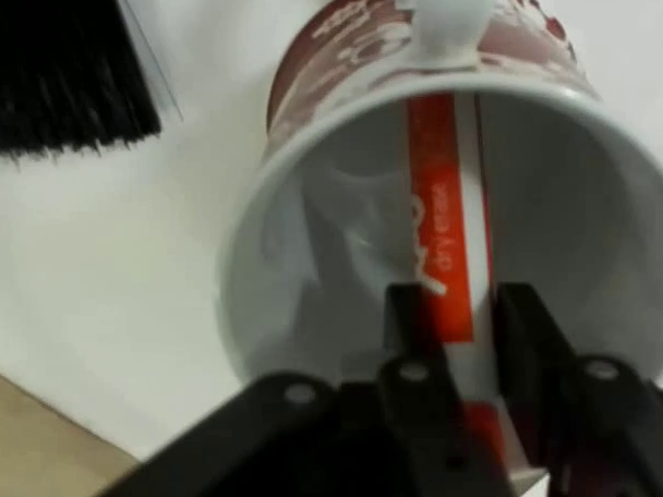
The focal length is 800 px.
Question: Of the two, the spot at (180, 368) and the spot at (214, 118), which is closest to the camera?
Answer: spot at (214, 118)

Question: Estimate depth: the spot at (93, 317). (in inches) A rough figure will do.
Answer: 10

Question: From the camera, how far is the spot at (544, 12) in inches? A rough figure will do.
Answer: 8

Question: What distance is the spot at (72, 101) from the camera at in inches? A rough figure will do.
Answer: 8

